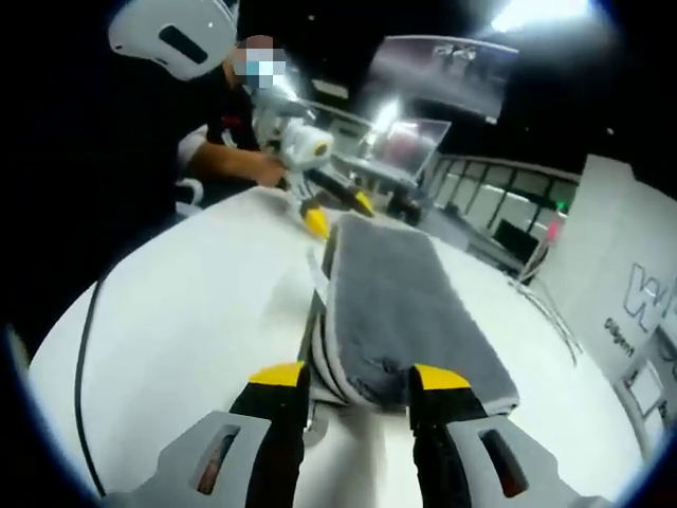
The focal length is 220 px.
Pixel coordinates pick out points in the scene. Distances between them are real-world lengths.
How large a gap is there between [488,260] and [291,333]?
2.510m

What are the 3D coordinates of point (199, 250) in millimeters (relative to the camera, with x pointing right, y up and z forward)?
(-150, 14, 184)

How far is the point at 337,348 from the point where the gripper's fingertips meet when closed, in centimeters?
2.0

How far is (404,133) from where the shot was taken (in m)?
0.739

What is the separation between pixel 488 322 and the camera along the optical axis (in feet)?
1.020

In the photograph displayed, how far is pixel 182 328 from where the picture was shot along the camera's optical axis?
110 millimetres

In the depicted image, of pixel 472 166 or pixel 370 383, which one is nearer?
pixel 370 383

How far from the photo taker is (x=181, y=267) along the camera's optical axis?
0.153 meters

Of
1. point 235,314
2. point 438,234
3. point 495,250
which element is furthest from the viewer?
point 438,234

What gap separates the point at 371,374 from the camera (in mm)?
123

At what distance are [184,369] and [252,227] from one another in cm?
21.5

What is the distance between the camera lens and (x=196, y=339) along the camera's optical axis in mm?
110

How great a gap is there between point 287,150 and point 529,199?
449.9 cm

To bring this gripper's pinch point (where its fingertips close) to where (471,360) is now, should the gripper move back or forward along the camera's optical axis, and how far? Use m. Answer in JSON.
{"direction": "forward", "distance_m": 0.034}

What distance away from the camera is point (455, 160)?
17.918 feet

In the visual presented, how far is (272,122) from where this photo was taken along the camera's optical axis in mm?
4553

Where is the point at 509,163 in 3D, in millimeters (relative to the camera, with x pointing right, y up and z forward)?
(3319, 2122, 3543)

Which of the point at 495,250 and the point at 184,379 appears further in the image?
the point at 495,250

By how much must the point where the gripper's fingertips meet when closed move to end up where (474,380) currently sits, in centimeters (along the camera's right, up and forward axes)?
(8.5, -3.6, 1.3)

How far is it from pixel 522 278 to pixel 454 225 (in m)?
1.094

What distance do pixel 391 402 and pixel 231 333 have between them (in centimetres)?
10.9

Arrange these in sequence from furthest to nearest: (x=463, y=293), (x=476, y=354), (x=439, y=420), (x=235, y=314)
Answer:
1. (x=463, y=293)
2. (x=476, y=354)
3. (x=235, y=314)
4. (x=439, y=420)

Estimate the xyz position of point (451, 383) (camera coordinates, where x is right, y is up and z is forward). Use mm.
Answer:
(44, -53, 82)

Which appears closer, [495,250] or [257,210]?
[257,210]

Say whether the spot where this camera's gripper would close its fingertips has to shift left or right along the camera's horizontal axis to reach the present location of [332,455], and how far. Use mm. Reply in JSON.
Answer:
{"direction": "left", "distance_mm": 21}

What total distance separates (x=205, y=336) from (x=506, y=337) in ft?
1.276

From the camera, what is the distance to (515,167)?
3.460 metres
